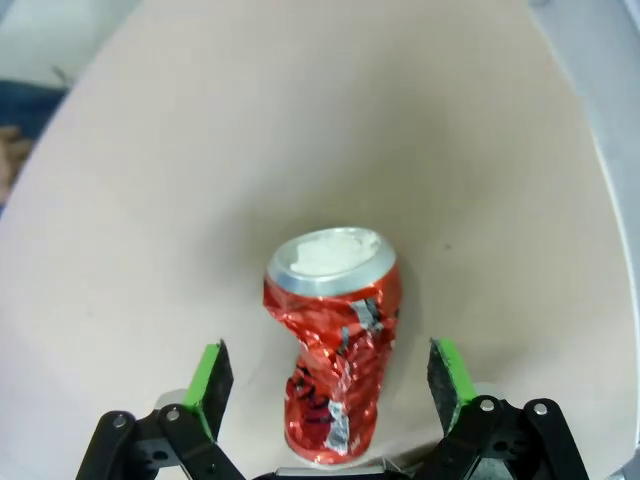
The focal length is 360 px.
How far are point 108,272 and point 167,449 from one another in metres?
0.140

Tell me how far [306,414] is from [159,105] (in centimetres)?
16.9

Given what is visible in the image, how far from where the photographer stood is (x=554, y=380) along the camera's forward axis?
0.659 ft

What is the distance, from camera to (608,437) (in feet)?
0.761

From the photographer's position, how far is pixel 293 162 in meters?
0.158

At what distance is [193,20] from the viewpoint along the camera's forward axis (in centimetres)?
13.4

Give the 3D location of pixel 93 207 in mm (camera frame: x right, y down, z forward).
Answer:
(-127, -22, 176)

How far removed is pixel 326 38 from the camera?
135 millimetres

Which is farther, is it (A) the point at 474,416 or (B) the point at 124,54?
(B) the point at 124,54

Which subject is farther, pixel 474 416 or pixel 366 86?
pixel 366 86

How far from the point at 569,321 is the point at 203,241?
21.5cm

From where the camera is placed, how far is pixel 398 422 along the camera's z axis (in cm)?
22.3

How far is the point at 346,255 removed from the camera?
0.142m

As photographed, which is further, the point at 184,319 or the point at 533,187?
the point at 184,319

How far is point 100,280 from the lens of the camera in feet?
0.642

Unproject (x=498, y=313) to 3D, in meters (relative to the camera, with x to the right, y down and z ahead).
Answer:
(0.098, 0.036, 0.182)

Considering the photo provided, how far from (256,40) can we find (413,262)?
0.413 ft

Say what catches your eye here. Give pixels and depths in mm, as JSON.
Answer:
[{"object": "red can", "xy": [334, 344], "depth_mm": 147}, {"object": "counter", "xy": [181, 200], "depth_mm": 170}]
